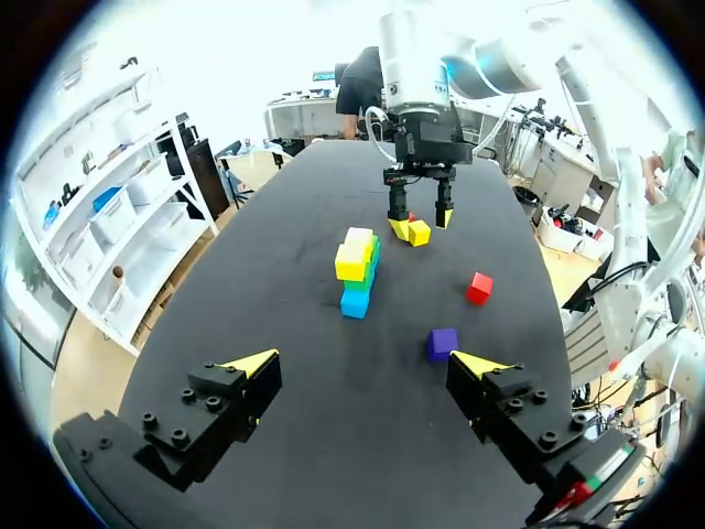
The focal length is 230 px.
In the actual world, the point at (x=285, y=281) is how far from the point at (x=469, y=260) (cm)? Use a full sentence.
The vector from the point at (x=285, y=281) to the point at (x=469, y=260) has a length of 30.6 cm.

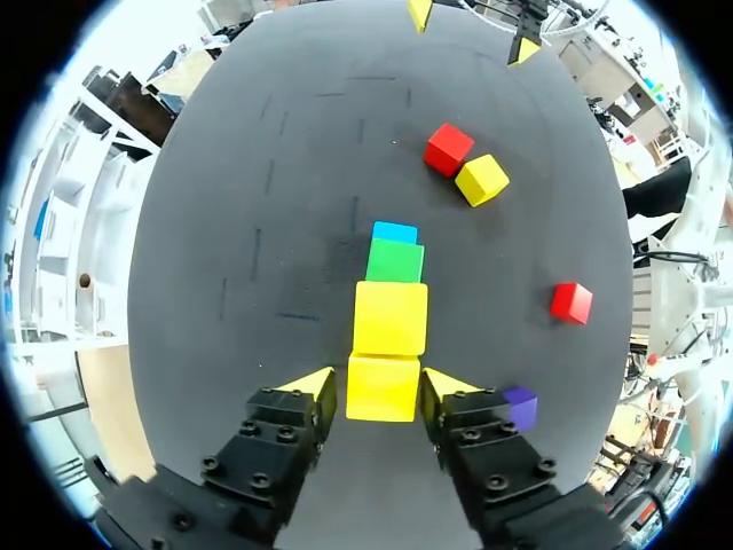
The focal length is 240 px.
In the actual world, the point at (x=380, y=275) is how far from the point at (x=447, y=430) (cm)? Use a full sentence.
The vector from the point at (x=380, y=275) to the point at (x=447, y=430) has a length of 8.5 cm.

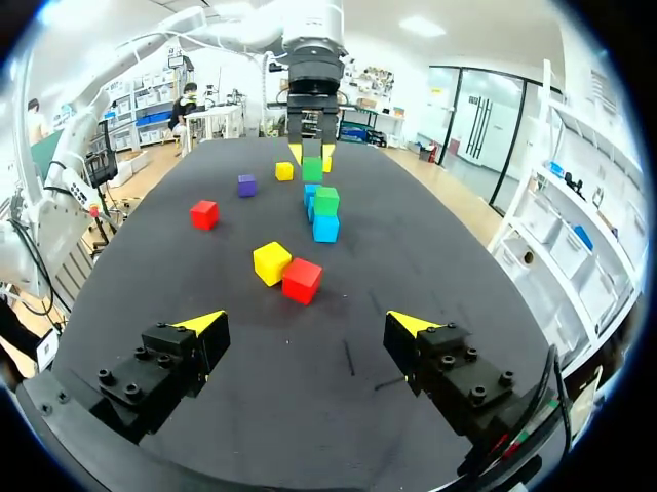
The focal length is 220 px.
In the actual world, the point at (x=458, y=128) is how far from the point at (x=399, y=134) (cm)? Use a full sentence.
The vector from the point at (x=458, y=128) to the point at (x=399, y=134) has a length of 141.2 cm.

